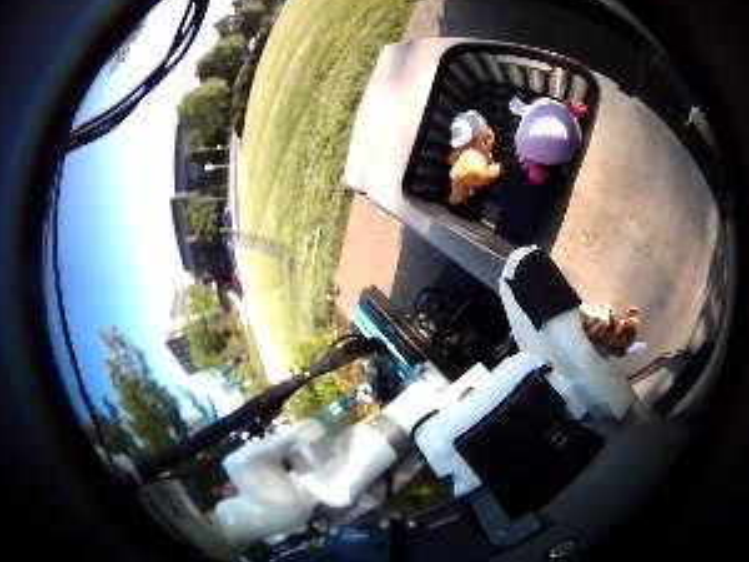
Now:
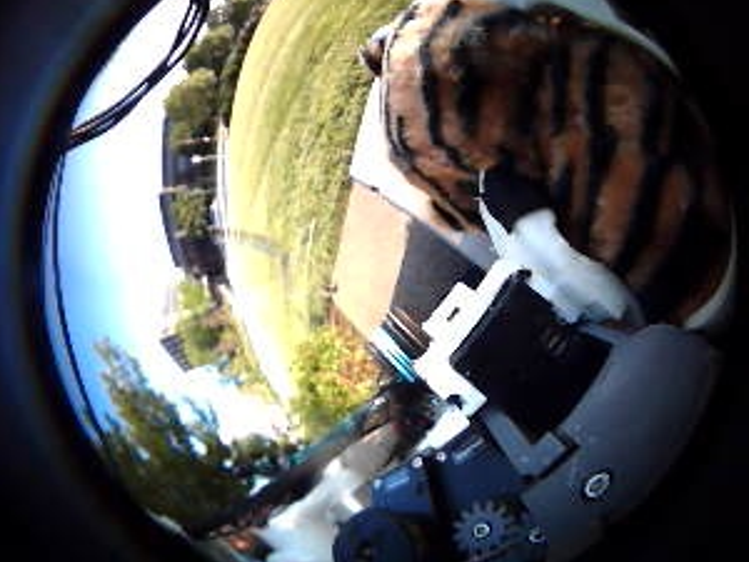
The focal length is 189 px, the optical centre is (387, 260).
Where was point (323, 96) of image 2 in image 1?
[328, 111]
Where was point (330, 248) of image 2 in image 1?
[333, 253]
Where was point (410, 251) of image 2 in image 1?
[404, 254]
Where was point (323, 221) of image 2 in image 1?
[327, 227]
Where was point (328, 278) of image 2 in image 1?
[331, 281]
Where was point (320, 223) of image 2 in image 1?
[325, 229]
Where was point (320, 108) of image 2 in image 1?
[326, 123]
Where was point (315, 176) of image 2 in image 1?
[321, 185]
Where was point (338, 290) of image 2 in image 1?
[340, 294]
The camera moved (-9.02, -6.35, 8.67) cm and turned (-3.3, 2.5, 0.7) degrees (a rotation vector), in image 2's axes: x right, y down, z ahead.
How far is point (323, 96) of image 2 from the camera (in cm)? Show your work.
Same point in image 1: (328, 111)
Lens distortion: too large to triangulate
Depth by eye ≈ 143.3 cm
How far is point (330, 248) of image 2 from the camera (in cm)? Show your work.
Same point in image 1: (333, 253)
Lens distortion: small
Corrected for the turn = (333, 253) rotated by (3.3, -2.5, -0.7) degrees = (324, 243)
Parallax in x = 324 − 330 = -6 px, too small to triangulate
Depth by eye ≈ 191.6 cm
